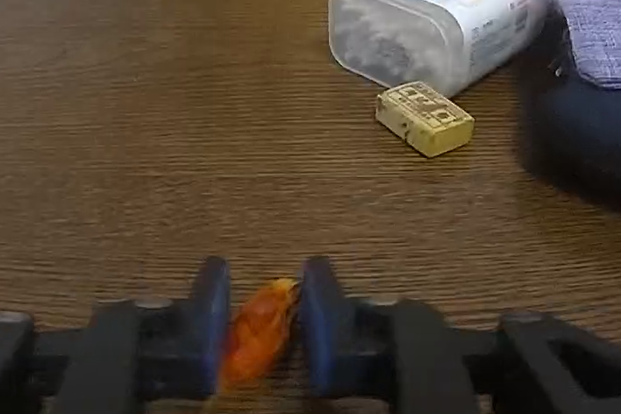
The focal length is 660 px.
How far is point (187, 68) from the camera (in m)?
0.288
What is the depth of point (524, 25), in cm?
26.7
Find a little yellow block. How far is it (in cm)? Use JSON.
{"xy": [411, 110], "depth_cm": 23.3}
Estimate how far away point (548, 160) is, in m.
0.225
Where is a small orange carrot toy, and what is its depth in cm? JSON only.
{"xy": [260, 328], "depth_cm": 15.0}
